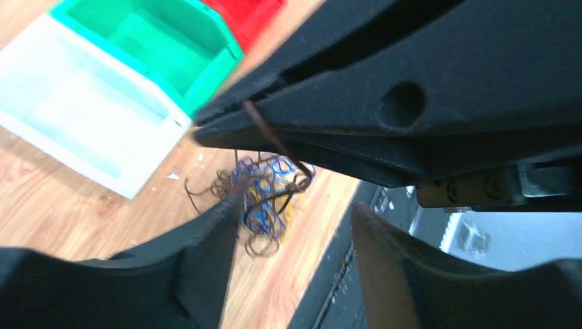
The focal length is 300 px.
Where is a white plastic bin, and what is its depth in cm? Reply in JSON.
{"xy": [84, 107], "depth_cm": 37.9}
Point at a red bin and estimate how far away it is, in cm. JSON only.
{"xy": [247, 22], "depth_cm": 40.7}
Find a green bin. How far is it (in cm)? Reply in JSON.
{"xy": [168, 38], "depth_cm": 42.6}
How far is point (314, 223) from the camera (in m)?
0.41
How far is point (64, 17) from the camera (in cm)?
32.3
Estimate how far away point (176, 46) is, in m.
0.42
